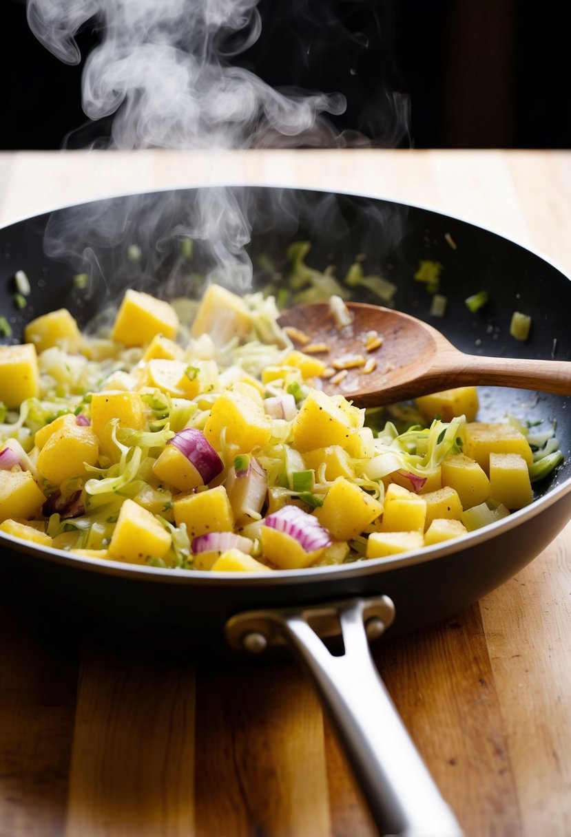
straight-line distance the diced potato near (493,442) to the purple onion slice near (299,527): 131 mm
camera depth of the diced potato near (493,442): 641 mm
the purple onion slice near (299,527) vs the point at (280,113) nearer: the purple onion slice near (299,527)
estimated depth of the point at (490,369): 639 mm
